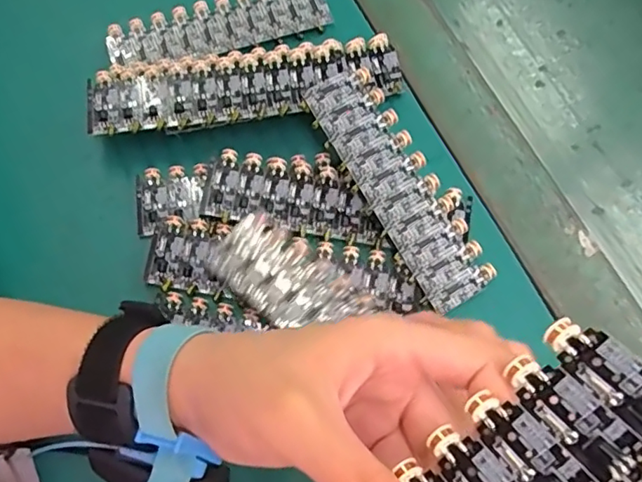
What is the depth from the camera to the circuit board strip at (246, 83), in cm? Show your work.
Opposite edges: (87, 107), (399, 65)
Real span across the line of sight ~ 20.3 cm
Span in the image = sqrt((399 - 87)**2 + (107 - 65)**2) = 315 px
Focal length ~ 560 px
Depth = focal length * real span / span in the image = 560 * 20.3 / 315 = 36.1 cm
